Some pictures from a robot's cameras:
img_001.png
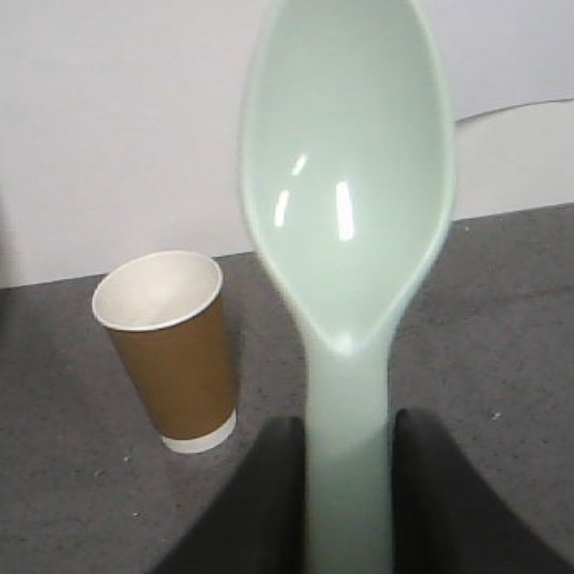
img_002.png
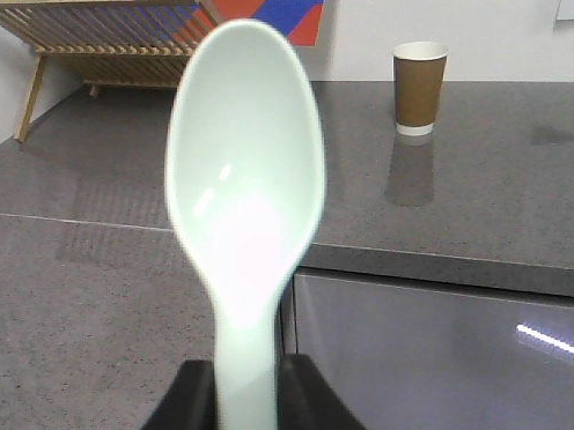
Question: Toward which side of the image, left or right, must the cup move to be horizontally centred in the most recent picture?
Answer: left

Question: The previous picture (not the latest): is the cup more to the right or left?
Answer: left

